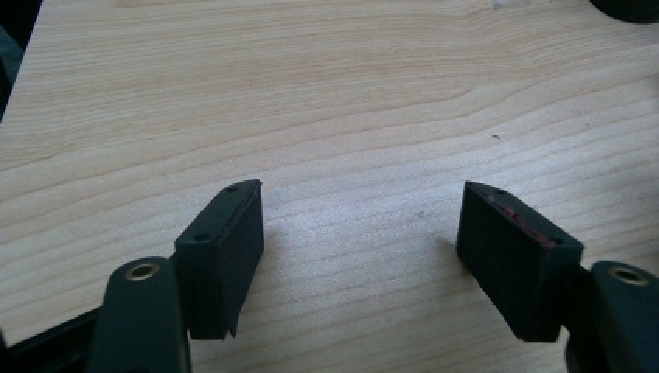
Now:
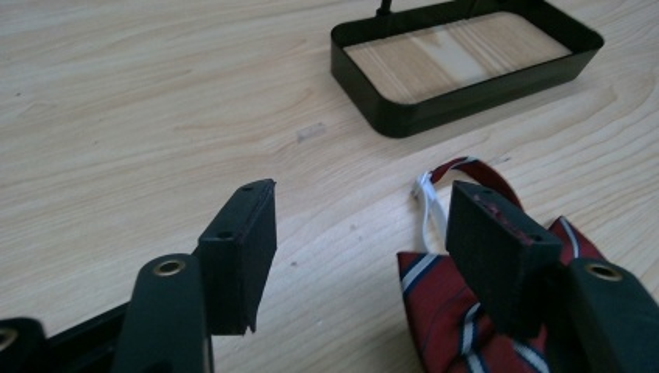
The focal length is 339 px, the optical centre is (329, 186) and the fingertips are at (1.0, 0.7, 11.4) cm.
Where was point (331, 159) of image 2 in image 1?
[541, 33]
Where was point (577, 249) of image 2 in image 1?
out of view
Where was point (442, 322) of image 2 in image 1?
out of view
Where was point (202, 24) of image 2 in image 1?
out of view
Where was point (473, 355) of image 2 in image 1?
out of view
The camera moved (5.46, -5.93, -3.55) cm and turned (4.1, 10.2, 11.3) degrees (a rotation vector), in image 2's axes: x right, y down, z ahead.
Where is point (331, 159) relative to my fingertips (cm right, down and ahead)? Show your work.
Same point in image 1: (541, 33)
Lens distortion: small
Without the rotation = (541, 33) rotated by (-4.1, -10.2, -11.3) degrees = (433, 43)
Parallax in y = 43 − 159 = -116 px
Pixels from centre = 43 − 186 = -143 px
Depth = (focal length × move down − pixels from centre × move ahead) ÷ parallax = (339 × (-5.93) − (-143) × (-3.55)) ÷ (-116) = (-2010.27 − 507.65) ÷ (-116) = -2517.92 ÷ (-116) = 21.7 cm
Right of the camera = (x − centre x) × depth ÷ focal length = (331 − 329) × 21.7 ÷ 339 = 0.1 cm
Down from the camera = (y − centre y) × depth ÷ focal length = (159 − 186) × 21.7 ÷ 339 = -1.7 cm
Offset = (right, down, depth) − fingertips = (0.1, -1.7, 21.7) − (1.0, 0.7, 11.4) = (-0.9, -2.4, 10.3) cm
Between the fingers? no
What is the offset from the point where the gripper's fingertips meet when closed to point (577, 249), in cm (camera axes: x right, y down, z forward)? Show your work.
Same point in image 1: out of view, so can't triangulate
Depth ≈ 17.9 cm
Right of the camera = (x − centre x) × depth ÷ focal length = (577 − 329) × 17.9 ÷ 339 = 13.1 cm
Down from the camera = (y − centre y) × depth ÷ focal length = (249 − 186) × 17.9 ÷ 339 = 3.3 cm
Offset = (right, down, depth) − fingertips = (13.1, 3.3, 17.9) − (1.0, 0.7, 11.4) = (12.1, 2.6, 6.5) cm
Between the fingers? no
